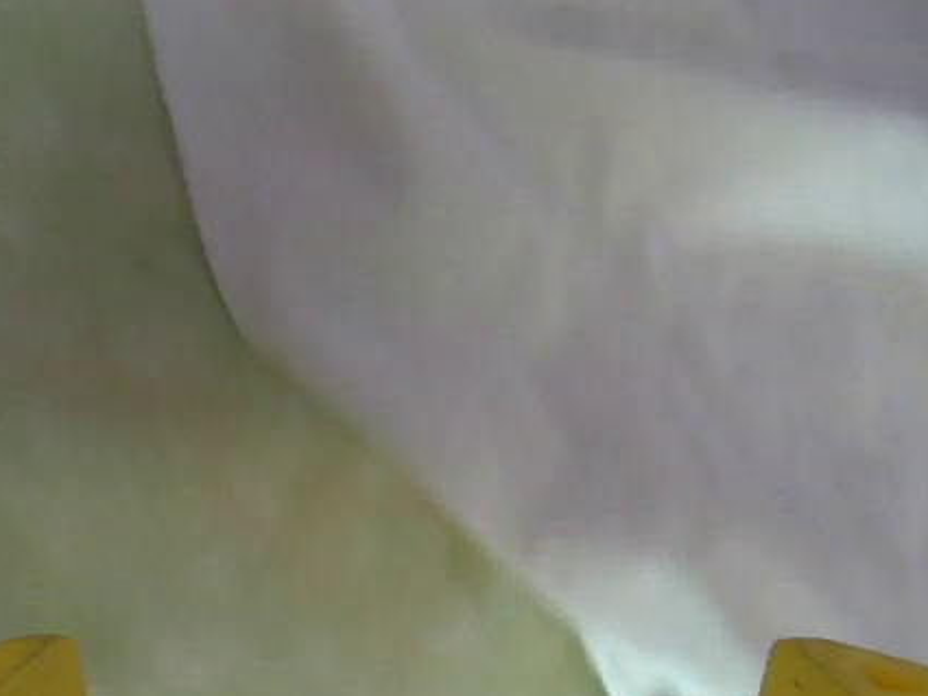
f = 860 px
Measured against the claw, the cloth at 656,173 lies right.
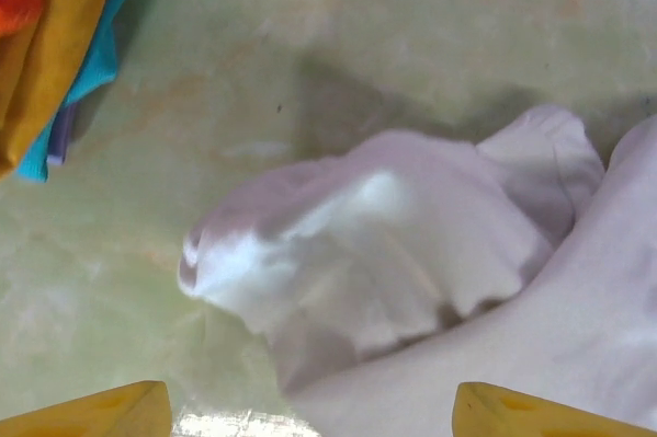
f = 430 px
Measured against the claw, the cloth at 100,67 lies left.
